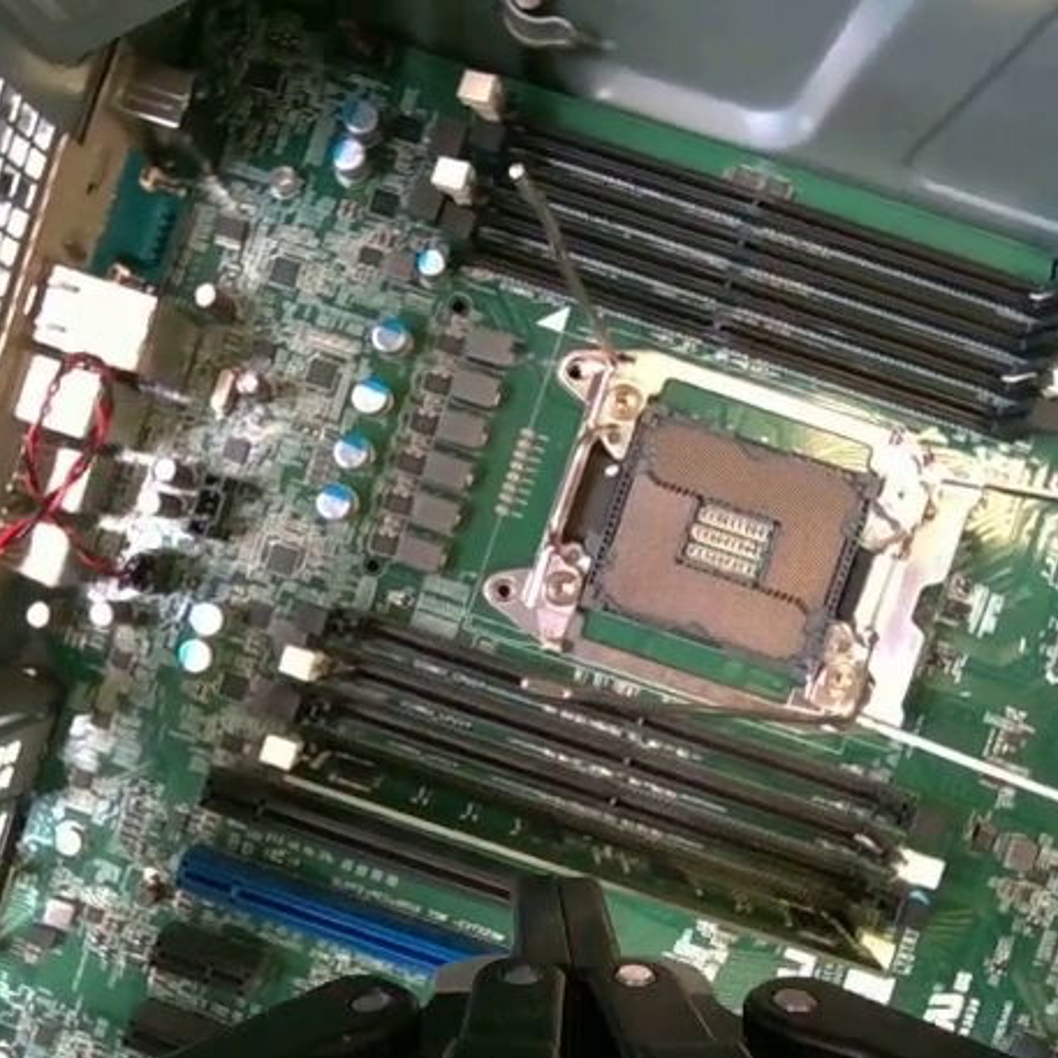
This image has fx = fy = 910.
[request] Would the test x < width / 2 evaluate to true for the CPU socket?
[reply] No.
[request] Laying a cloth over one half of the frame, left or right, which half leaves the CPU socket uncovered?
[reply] Left.
